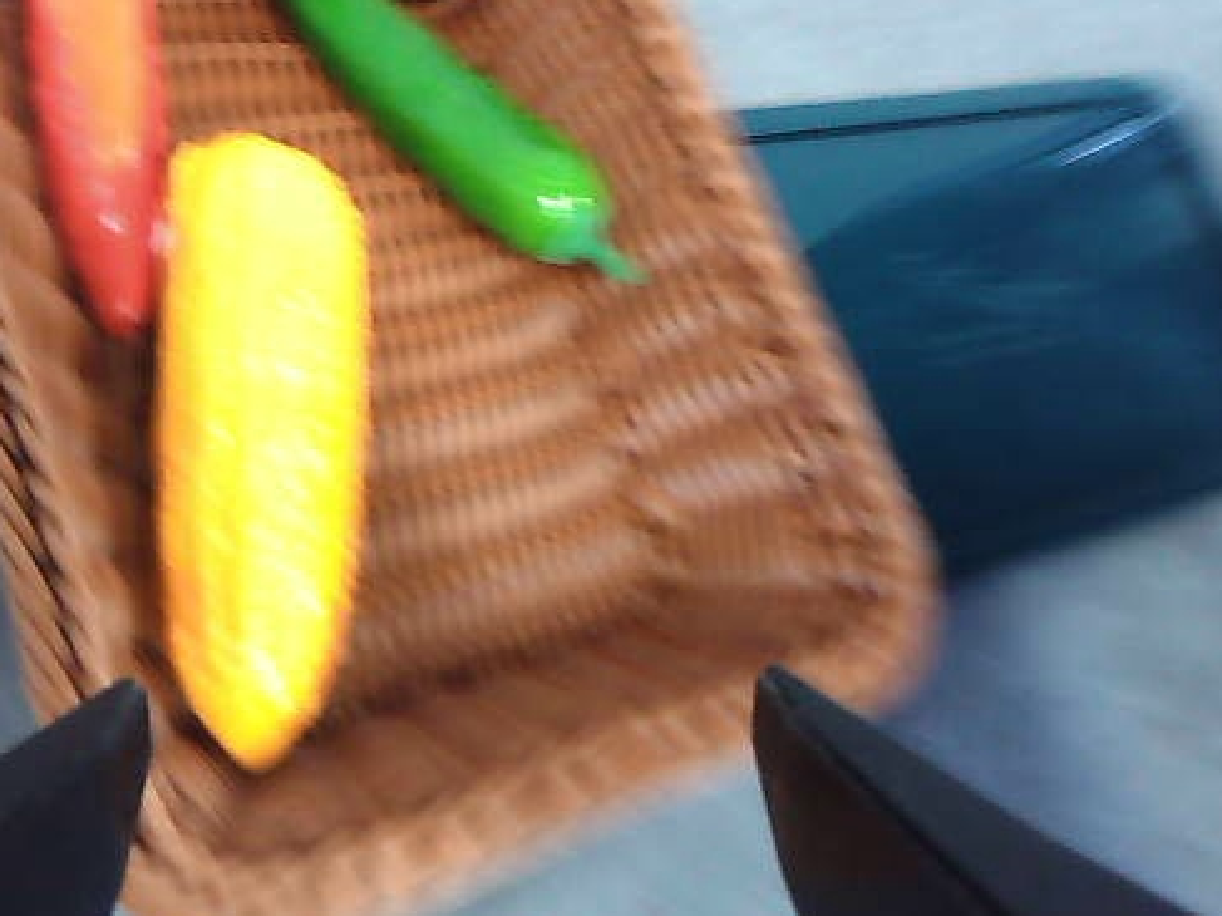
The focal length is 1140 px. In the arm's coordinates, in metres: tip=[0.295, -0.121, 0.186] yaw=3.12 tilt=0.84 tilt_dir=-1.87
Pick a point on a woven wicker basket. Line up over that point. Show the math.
Woven wicker basket: at (738, 505)
Spot straight below the gripper: (298, 821)
Gap right in the picture ≈ 0.112 m
Gap up in the picture ≈ 0.082 m
Picture right, in the arm's axes = (cos(yaw), sin(yaw)) = (cos(3.12), sin(3.12)) = (-1.000, 0.022)
Picture up, in the arm's axes = (-sin(yaw), cos(yaw)) = (-0.022, -1.000)
Move = gap right × picture right + gap up × picture up = 0.112 × (-1.000, 0.022) + 0.082 × (-0.022, -1.000) = (-0.114, -0.080) m
Goal = tip + move = (0.295, -0.121) + (-0.114, -0.080) = (0.181, -0.201) m
Length of the move = √((-0.114)² + (-0.080)²) = 0.139 m
Lined up before the move (within 0.02 m)? 0.139 ≥ 0.02, so no
